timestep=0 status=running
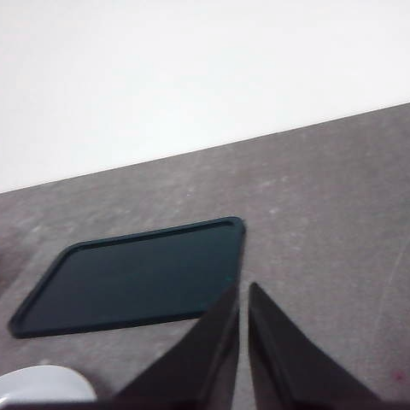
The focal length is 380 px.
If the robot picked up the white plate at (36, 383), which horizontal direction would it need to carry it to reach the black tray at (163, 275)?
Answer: right
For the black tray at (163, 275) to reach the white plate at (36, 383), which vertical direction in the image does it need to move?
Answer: down
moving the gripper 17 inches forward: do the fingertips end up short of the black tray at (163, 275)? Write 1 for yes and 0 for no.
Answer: 0
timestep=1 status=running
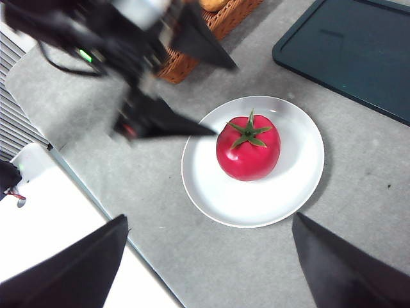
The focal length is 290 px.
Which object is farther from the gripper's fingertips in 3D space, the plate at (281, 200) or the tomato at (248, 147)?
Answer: plate
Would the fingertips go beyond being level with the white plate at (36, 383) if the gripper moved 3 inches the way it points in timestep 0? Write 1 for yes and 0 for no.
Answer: 0
